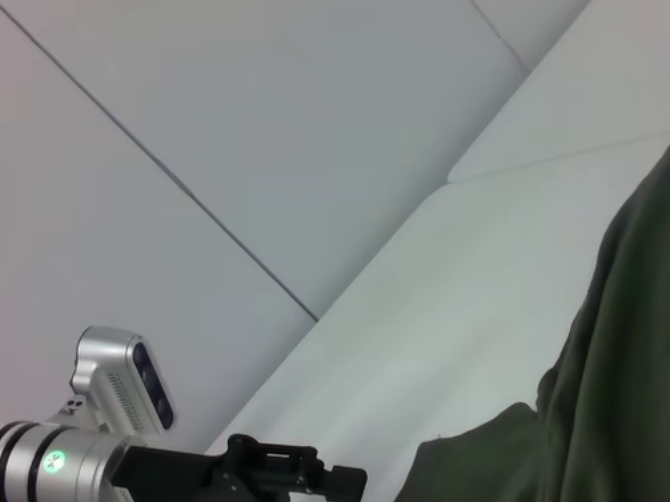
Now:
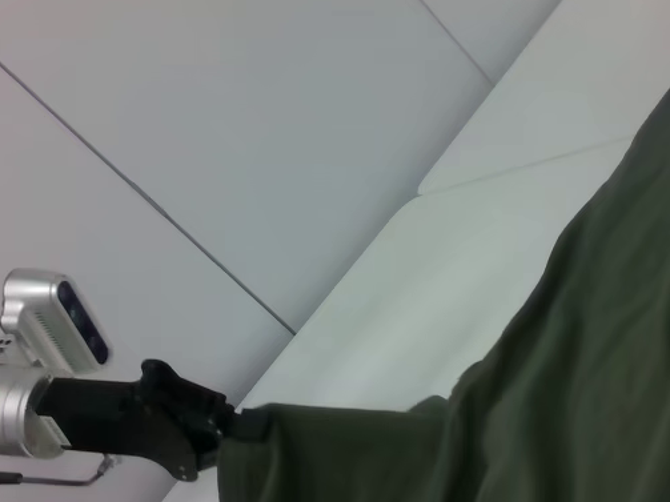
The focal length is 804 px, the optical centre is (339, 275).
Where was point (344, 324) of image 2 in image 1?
[368, 312]
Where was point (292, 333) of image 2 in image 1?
[314, 319]
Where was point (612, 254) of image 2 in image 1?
[653, 253]
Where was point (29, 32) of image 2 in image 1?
[60, 6]
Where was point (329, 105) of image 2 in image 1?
[360, 89]
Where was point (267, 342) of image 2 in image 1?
[287, 330]
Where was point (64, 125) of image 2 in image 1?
[93, 101]
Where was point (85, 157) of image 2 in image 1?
[113, 134]
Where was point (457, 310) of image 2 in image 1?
[487, 304]
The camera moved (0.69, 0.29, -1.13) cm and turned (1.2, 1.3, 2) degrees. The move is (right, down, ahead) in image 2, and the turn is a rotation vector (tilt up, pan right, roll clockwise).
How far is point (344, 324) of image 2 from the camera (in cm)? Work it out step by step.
Match in image 1: (368, 312)
Lens distortion: small
With the camera's turn undone = (368, 312) rotated by (-1.2, -1.3, -2) degrees = (351, 328)
Parallax in x = 351 - 344 = 7 px, too small to triangulate
Depth by eye ≈ 77.2 cm
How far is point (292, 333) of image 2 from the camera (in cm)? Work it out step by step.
Match in image 1: (314, 319)
Lens distortion: small
With the camera's turn undone = (314, 319) rotated by (-1.2, -1.3, -2) degrees = (298, 337)
Parallax in x = 298 - 292 = 6 px, too small to triangulate
Depth by eye ≈ 88.4 cm
